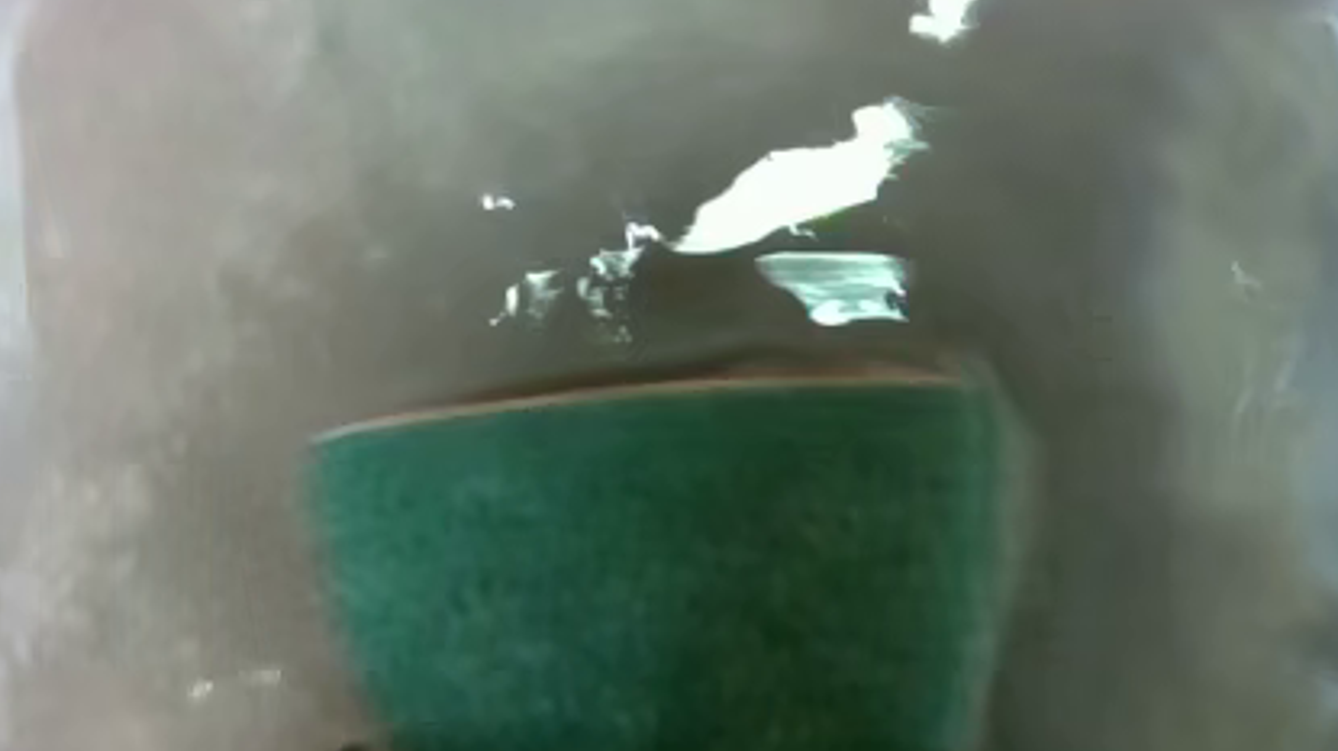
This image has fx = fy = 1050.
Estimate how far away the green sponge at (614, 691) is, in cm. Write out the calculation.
Physical size: about 5.4 cm
Opposite edges: (369, 691), (975, 691)
Size in pixels = 975 - 369 = 606 px
Distance = focal length * physical size / size in pixels = 1050 * 5.4 / 606 = 9.4 cm
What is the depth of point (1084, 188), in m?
0.105
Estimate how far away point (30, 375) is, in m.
0.111
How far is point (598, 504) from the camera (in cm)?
8.8
